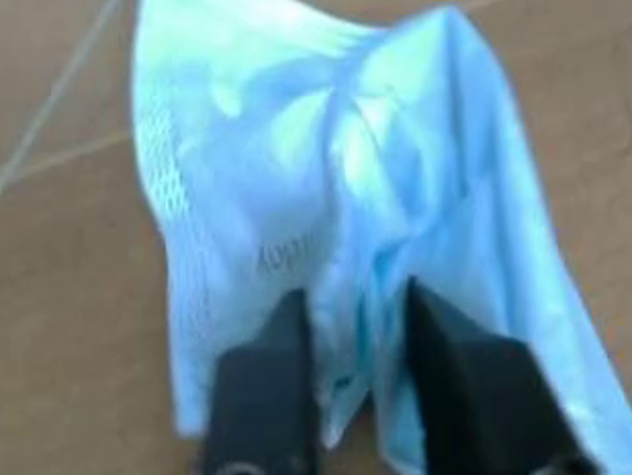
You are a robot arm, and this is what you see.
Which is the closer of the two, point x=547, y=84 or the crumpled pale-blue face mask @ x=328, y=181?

the crumpled pale-blue face mask @ x=328, y=181

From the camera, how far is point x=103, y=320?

15 cm

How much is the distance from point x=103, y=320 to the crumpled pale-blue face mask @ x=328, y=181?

6 cm

